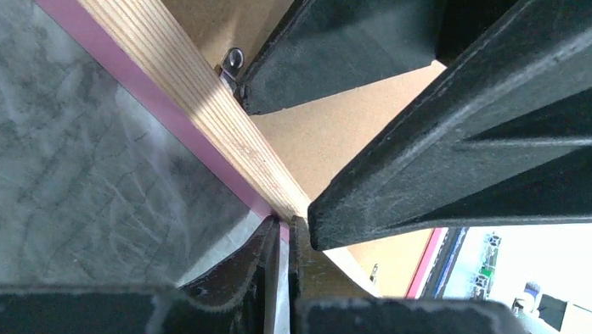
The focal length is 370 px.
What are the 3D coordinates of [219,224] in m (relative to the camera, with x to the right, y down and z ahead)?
(-0.030, 0.022, 0.142)

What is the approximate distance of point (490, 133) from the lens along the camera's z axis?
0.068 meters

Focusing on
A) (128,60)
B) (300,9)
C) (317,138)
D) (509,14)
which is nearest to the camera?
(509,14)

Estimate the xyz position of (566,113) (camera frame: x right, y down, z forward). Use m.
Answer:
(0.054, -0.011, 0.072)

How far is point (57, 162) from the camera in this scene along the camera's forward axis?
91 mm

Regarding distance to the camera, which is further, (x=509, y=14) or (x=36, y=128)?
(x=36, y=128)

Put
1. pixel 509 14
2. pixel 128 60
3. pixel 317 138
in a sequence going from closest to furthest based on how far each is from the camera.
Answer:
1. pixel 509 14
2. pixel 128 60
3. pixel 317 138

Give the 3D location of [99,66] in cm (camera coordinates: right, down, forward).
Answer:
(-5.0, -2.6, 9.4)

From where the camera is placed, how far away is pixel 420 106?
6.7 centimetres

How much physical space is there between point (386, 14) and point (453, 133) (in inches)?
2.59

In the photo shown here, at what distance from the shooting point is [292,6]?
0.110m

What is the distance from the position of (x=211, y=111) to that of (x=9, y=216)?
0.054 metres

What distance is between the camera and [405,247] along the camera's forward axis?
1.038 feet

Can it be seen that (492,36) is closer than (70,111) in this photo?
Yes

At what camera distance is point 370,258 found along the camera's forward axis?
0.257 metres

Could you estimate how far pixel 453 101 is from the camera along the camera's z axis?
0.062 m

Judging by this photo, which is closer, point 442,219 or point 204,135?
point 442,219

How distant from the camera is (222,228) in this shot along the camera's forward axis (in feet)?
0.471

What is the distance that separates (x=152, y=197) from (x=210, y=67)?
1.79 inches

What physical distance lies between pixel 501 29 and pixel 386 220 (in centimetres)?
4.2

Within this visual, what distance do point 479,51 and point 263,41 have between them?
0.084 meters

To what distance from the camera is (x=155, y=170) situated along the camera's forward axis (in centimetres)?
11.4
